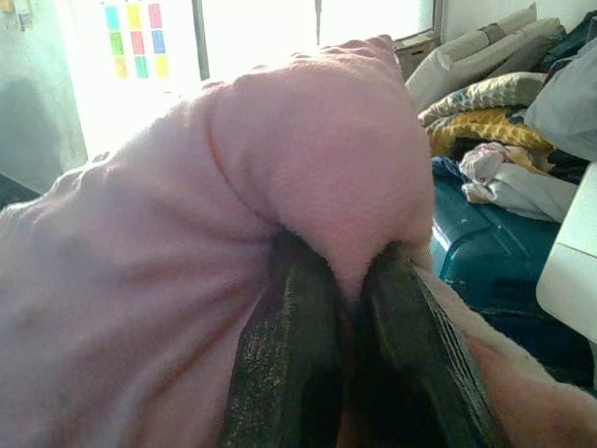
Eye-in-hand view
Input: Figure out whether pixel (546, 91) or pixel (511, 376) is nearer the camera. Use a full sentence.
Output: Between pixel (511, 376) and pixel (546, 91), the one closer to the camera is pixel (511, 376).
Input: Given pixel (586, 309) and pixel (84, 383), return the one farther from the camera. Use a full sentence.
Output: Seen from the camera, of pixel (586, 309) and pixel (84, 383) the further one is pixel (586, 309).
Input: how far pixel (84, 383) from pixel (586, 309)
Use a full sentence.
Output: The real-world distance between pixel (84, 383) and pixel (586, 309) is approximately 20.3in.
